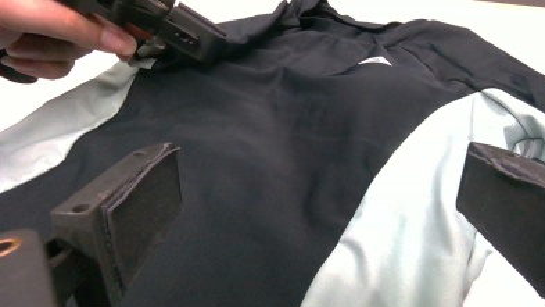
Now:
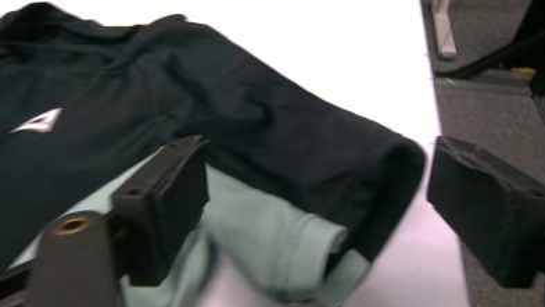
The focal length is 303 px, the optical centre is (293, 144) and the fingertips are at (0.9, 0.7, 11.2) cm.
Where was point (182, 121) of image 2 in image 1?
[469, 85]
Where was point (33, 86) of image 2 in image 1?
[333, 47]
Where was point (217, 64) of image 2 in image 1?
[476, 55]
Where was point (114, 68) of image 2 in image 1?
[384, 46]
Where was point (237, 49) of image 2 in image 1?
[495, 48]
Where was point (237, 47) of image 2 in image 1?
[495, 47]
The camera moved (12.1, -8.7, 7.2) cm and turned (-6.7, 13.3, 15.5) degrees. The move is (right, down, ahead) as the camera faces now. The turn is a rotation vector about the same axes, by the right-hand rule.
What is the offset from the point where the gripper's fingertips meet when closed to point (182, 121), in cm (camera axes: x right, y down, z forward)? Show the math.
In image 1: (469, 85)
Lens distortion: small
With the camera's turn undone = (469, 85) rotated by (6.7, -13.3, -15.5) degrees = (365, 21)
Disparity in x = 365 - 182 = 183 px
Pixels from centre = 365 - 293 = 72 px
Depth = (focal length · move right - pixels from centre · move ahead) / disparity = (303 · 12.1 - 72 · 7.2) / 183 = (3666.3 - 518.4) / 183 = 3147.9 / 183 = 17.2 cm
Right of the camera = (x - centre x) · depth / focal length = (182 - 293) · 17.2 / 303 = -6.3 cm
Down from the camera = (y - centre y) · depth / focal length = (121 - 144) · 17.2 / 303 = -1.3 cm
From the fingertips = (right, down, depth) - fingertips = (-6.3, -1.3, 17.2) - (0.9, 0.7, 11.2) = (-7.2, -2.0, 6.0) cm
Between the fingers? no
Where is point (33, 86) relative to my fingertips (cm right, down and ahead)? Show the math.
In image 1: (333, 47)
Lens distortion: small
With the camera's turn undone = (333, 47) rotated by (6.7, -13.3, -15.5) degrees = (229, 8)
Disparity in x = 229 - 33 = 196 px
Pixels from centre = 229 - 293 = -64 px
Depth = (focal length · move right - pixels from centre · move ahead) / disparity = (303 · 12.1 - (-64) · 7.2) / 196 = (3666.3 - (-460.8)) / 196 = 4127.1 / 196 = 21.1 cm
Right of the camera ≈ -18.3 cm
Down from the camera ≈ -4.1 cm
From the fingertips = (right, down, depth) - fingertips = (-18.3, -4.1, 21.1) - (0.9, 0.7, 11.2) = (-19.2, -4.8, 9.9) cm
Between the fingers? no
